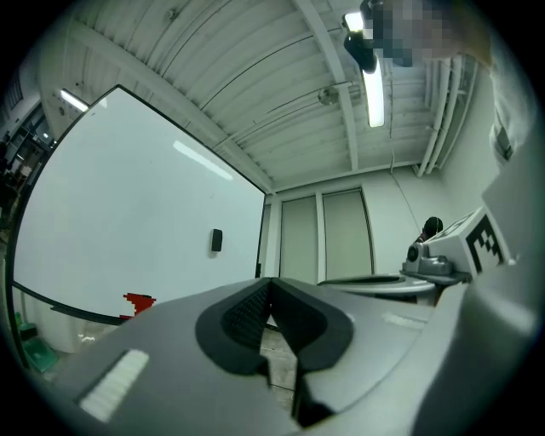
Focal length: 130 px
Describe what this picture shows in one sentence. A wide-angle view past a gripper's dark fingertips shows a room with a large whiteboard on the left, white walls and a white beamed ceiling with bright strip lights.
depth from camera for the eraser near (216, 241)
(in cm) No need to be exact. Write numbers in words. fifty-five centimetres
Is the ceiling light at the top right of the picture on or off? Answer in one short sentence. The ceiling light is on.
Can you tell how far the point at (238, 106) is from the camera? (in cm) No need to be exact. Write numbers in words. one hundred fourteen centimetres
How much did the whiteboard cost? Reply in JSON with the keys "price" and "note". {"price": null, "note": "The photo doesn't show what the whiteboard cost, so I can't tell."}
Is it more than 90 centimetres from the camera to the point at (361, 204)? yes
